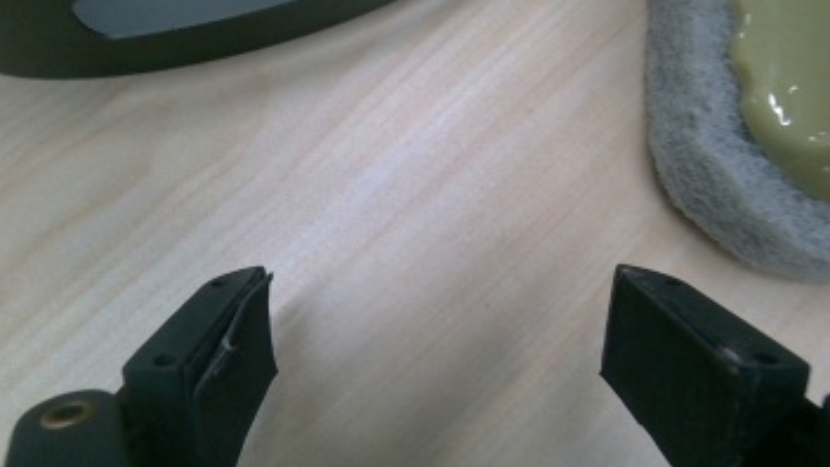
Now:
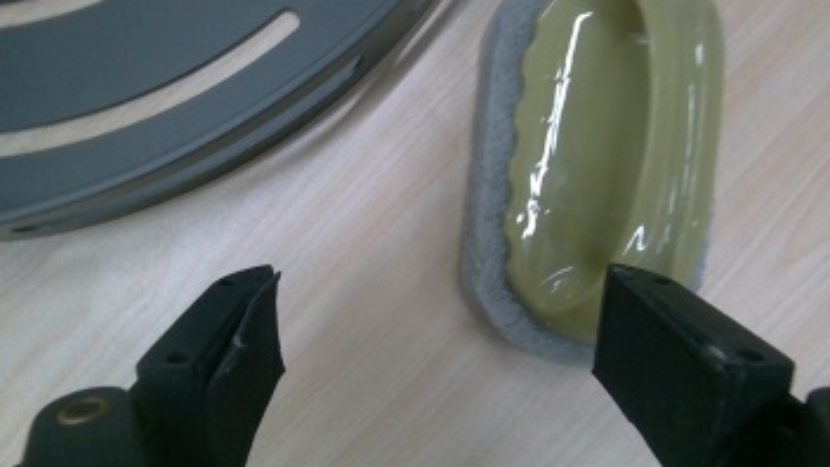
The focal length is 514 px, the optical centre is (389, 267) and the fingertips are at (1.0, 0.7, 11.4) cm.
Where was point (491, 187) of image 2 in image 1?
[707, 12]
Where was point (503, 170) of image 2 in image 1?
out of view
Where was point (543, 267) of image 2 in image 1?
[813, 85]
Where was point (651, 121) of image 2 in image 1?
out of view
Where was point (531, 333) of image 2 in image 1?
[786, 202]
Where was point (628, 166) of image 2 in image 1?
out of view
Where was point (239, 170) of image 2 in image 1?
[360, 22]
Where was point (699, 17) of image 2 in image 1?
out of view
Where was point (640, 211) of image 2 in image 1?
out of view
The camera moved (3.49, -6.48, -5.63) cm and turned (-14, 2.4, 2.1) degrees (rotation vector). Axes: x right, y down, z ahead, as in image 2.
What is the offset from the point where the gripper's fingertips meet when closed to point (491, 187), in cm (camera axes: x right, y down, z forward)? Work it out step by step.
In image 1: (707, 12)
Lens distortion: small
With the camera's turn undone = (707, 12) rotated by (14, -2.4, -2.1) degrees = (717, -174)
Parallax in y = -174 - 187 = -361 px
Pixels from centre = -174 - 267 = -441 px
Depth = (focal length · move down - pixels from centre · move ahead) / parallax = (514 · (-6.48) - (-441) · (-5.63)) / (-361) = (-3330.72 - 2482.83) / (-361) = -5813.55 / (-361) = 16.1 cm
Right of the camera = (x - centre x) · depth / focal length = (491 - 389) · 16.1 / 514 = 3.2 cm
Down from the camera = (y - centre y) · depth / focal length = (187 - 267) · 16.1 / 514 = -2.5 cm
Offset = (right, down, depth) - fingertips = (3.2, -2.5, 16.1) - (1.0, 0.7, 11.4) = (2.2, -3.2, 4.7) cm
Between the fingers? no
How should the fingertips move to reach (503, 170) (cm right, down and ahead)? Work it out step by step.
In image 1: out of view, so can't triangulate
Estimated depth ≈ 15.9 cm
Right of the camera = (x - centre x) · depth / focal length = (503 - 389) · 15.9 / 514 = 3.5 cm
Down from the camera = (y - centre y) · depth / focal length = (170 - 267) · 15.9 / 514 = -3.0 cm
Offset = (right, down, depth) - fingertips = (3.5, -3.0, 15.9) - (1.0, 0.7, 11.4) = (2.5, -3.7, 4.5) cm
Between the fingers? no
